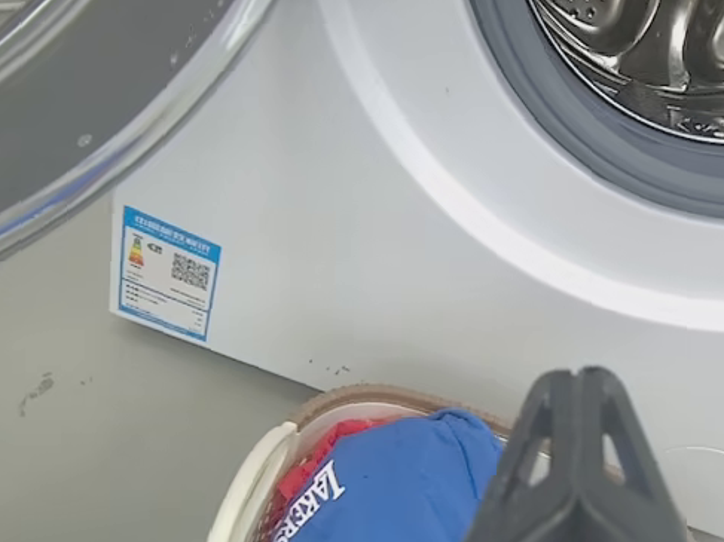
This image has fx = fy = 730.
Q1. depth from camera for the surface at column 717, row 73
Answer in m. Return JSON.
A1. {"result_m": 0.744}

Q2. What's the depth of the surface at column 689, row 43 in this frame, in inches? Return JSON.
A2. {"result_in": 29.3}

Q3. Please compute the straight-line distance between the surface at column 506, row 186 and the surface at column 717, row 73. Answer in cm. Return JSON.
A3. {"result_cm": 42.6}

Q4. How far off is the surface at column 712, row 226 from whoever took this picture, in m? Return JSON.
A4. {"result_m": 0.440}

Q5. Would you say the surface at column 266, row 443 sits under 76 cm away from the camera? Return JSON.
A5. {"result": true}

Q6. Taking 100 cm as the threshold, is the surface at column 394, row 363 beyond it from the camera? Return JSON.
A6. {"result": false}

